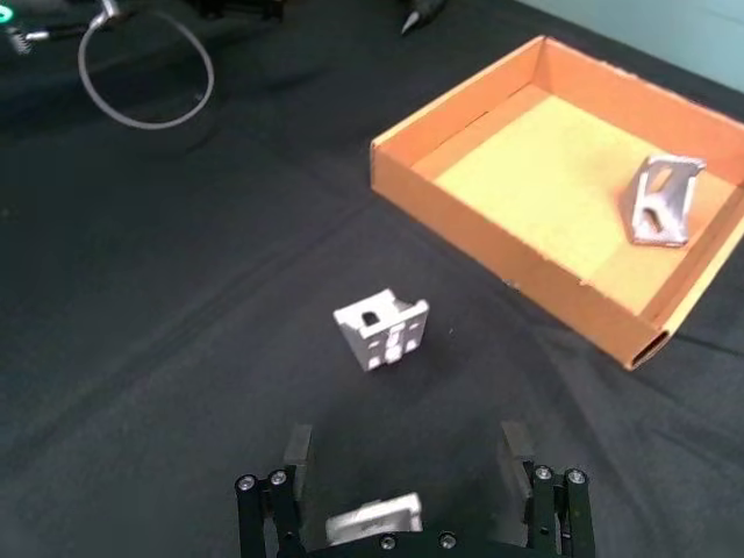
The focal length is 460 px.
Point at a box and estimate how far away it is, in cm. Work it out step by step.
Position in the image: (488, 250)
Endpoints: (457, 86), (719, 270)
Size in pixels = sqrt((719 - 457)**2 + (270 - 86)**2) = 320 px
Physical size ~ 20.2 cm
Distance from the camera = focal length * physical size / size in pixels = 460 * 20.2 / 320 = 29.0 cm
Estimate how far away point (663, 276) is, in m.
0.284
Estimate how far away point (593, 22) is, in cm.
71.4
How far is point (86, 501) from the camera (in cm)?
20.5
